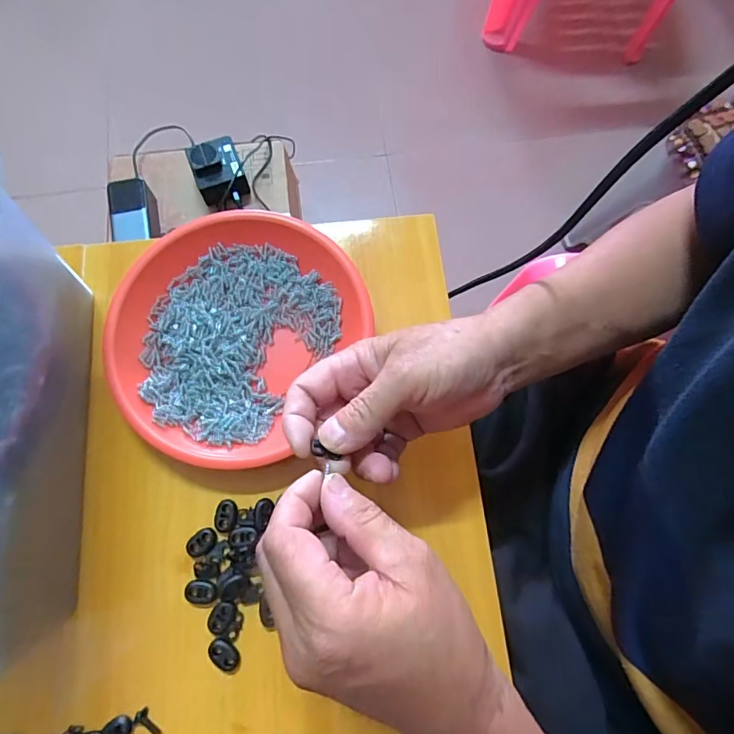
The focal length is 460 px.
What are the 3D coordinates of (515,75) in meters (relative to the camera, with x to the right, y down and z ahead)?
(0.341, -0.676, 1.044)

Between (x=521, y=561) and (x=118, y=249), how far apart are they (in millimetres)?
430

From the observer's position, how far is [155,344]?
0.356m

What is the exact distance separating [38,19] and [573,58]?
5.277 feet

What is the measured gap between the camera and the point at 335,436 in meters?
0.256

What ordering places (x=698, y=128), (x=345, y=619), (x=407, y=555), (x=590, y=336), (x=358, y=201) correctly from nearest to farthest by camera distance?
1. (x=345, y=619)
2. (x=407, y=555)
3. (x=590, y=336)
4. (x=698, y=128)
5. (x=358, y=201)

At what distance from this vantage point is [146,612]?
32.8 centimetres

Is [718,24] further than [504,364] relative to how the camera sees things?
Yes

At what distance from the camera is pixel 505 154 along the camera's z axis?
1.020 metres

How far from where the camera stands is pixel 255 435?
33.4cm

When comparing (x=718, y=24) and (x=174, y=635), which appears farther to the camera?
(x=718, y=24)

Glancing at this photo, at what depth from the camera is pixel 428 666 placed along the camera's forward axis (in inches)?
7.85

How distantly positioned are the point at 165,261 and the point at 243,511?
200 millimetres

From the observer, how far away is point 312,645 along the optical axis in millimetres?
192

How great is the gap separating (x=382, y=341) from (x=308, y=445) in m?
0.072

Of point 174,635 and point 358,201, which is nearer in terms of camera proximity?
point 174,635

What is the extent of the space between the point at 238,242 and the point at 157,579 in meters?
0.257

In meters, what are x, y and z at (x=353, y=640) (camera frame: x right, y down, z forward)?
(-0.006, 0.108, 0.191)

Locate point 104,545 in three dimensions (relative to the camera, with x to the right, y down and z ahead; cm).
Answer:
(-19.2, 12.9, 34.0)

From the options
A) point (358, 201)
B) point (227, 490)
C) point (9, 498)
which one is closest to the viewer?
point (9, 498)

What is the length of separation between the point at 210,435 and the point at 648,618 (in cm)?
29.9

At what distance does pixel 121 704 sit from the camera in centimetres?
31.0

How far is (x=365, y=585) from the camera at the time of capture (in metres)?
0.208
